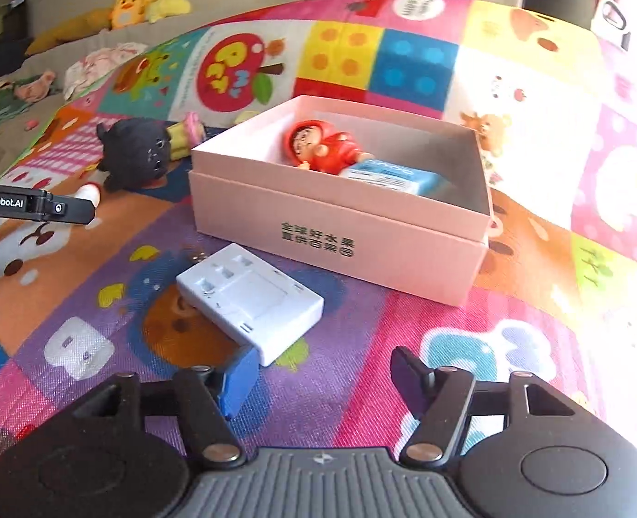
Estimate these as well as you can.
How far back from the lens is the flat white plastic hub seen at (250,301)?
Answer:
7.2 in
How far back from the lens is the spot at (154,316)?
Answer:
7.5 in
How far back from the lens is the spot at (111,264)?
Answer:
8.8 in
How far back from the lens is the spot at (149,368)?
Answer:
6.4 in
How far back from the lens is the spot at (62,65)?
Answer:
48.1 in
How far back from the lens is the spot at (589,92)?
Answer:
11.7 in
